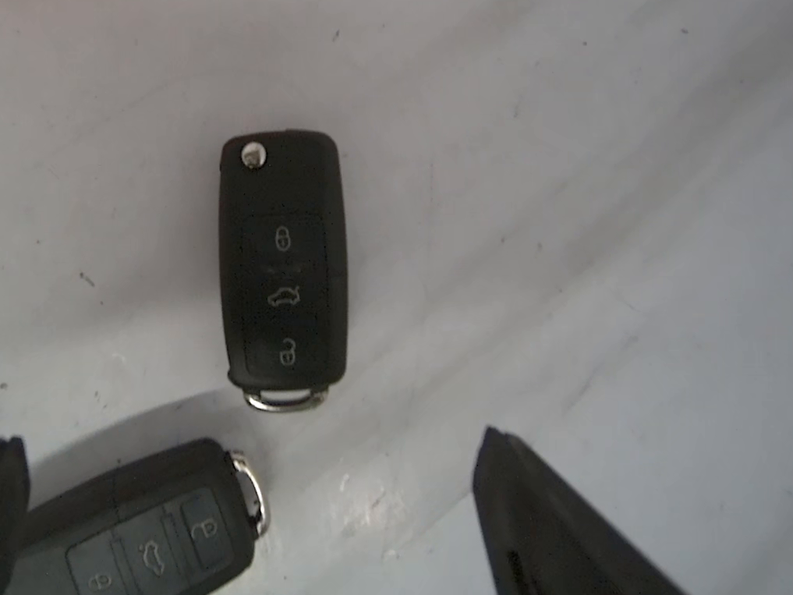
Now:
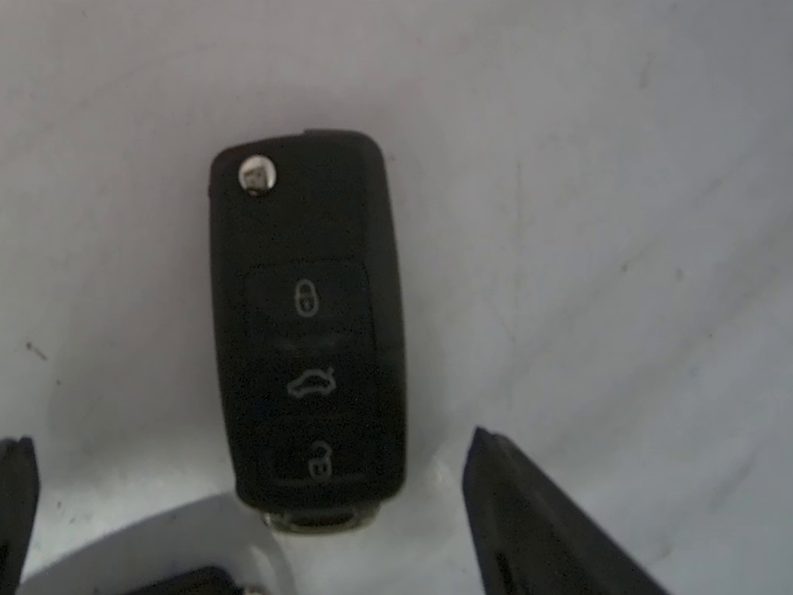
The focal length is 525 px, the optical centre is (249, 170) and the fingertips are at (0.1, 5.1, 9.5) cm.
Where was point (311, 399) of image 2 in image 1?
[283, 307]
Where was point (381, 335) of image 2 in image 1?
[332, 266]
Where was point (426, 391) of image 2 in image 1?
[364, 319]
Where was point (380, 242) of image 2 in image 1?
[334, 206]
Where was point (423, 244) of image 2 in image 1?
[364, 216]
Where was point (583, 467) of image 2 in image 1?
[474, 378]
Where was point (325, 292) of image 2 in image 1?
[295, 234]
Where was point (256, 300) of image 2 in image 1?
[248, 238]
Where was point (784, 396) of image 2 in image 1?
[612, 335]
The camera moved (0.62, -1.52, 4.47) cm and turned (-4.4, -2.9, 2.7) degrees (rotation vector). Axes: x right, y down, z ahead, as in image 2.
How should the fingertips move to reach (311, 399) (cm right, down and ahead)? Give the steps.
Match in image 1: (283, 307)
Lens distortion: small
Without the rotation = (283, 307) rotated by (4.4, 2.9, -2.7) degrees = (314, 263)
Disparity in y = 263 - 399 = -136 px
Pixels from centre = 263 - 170 = 93 px
Depth = (focal length * move down - pixels from centre * move ahead) / disparity = (525 * (-1.52) - 93 * 4.47) / (-136) = (-798 - 415.71) / (-136) = -1213.71 / (-136) = 8.9 cm
Right of the camera ~ 1.1 cm
Down from the camera ~ 3.6 cm
From the fingertips = (right, down, depth) - fingertips = (1.1, 3.6, 8.9) - (0.1, 5.1, 9.5) = (1.0, -1.5, -0.6) cm
Would closing now pinch that exact spot? maybe
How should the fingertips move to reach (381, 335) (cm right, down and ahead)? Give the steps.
Match in image 1: (332, 266)
Lens distortion: small
Without the rotation = (332, 266) rotated by (4.4, 2.9, -2.7) degrees = (362, 221)
Disparity in y = 221 - 335 = -114 px
Pixels from centre = 221 - 170 = 51 px
Depth = (focal length * move down - pixels from centre * move ahead) / disparity = (525 * (-1.52) - 51 * 4.47) / (-114) = (-798 - 227.97) / (-114) = -1025.97 / (-114) = 9.0 cm
Right of the camera = (x - centre x) * depth / focal length = (381 - 249) * 9.0 / 525 = 2.3 cm
Down from the camera = (y - centre y) * depth / focal length = (335 - 170) * 9.0 / 525 = 2.8 cm
From the fingertips = (right, down, depth) - fingertips = (2.3, 2.8, 9.0) - (0.1, 5.1, 9.5) = (2.2, -2.3, -0.5) cm
Would closing now pinch that exact spot? no
